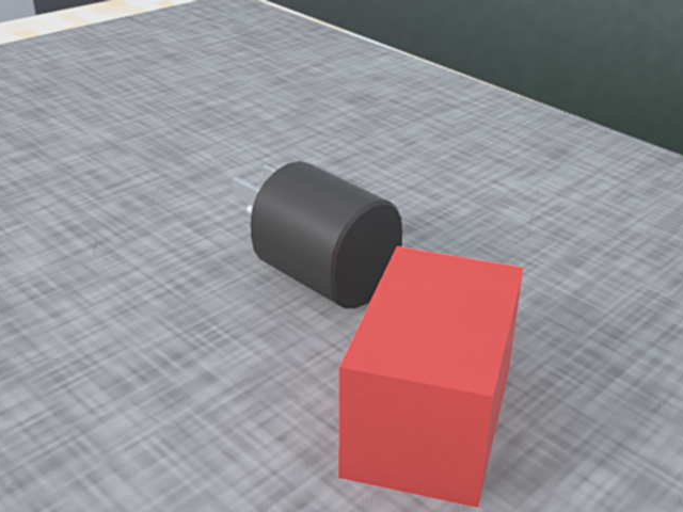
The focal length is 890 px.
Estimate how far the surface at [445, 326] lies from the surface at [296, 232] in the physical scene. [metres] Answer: roughly 0.069 m
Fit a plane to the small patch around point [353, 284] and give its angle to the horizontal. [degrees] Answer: roughly 90 deg
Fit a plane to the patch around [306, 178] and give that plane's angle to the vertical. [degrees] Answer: roughly 84 deg
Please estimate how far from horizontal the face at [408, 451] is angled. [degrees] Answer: roughly 90 deg
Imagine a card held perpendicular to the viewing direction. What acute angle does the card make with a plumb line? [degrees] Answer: roughly 33 deg
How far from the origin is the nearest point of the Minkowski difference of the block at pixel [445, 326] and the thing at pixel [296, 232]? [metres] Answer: roughly 0.019 m
